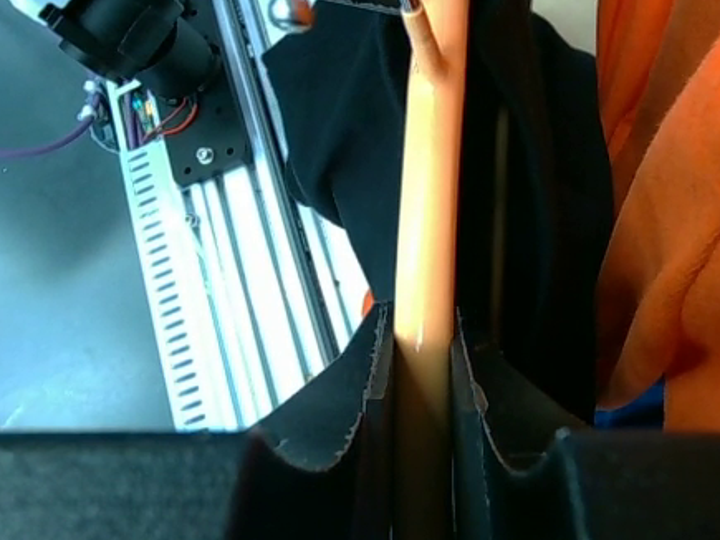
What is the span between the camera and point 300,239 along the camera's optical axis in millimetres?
515

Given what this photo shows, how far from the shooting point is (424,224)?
0.397ft

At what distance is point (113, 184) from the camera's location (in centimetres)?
58.3

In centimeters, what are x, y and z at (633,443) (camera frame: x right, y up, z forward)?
(1.4, -0.9, 3.3)

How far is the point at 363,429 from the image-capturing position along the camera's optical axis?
0.262 ft

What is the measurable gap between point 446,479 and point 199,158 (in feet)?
1.55

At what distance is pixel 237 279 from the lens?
52.5cm

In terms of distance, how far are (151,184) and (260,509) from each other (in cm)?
56.1

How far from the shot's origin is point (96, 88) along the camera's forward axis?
60.5 centimetres

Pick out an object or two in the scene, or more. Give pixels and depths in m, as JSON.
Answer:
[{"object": "black shirt", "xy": [532, 161], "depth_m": 0.161}]

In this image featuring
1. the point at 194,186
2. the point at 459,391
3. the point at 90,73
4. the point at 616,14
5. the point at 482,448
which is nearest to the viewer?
the point at 482,448

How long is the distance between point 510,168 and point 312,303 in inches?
13.58

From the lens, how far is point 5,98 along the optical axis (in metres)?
0.64

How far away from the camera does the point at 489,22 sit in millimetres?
145

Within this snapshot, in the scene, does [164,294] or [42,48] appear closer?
[164,294]

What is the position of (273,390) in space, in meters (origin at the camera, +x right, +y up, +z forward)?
(-0.063, -0.089, 0.498)

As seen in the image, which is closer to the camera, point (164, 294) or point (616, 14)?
point (616, 14)

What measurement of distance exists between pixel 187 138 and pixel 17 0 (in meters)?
0.17
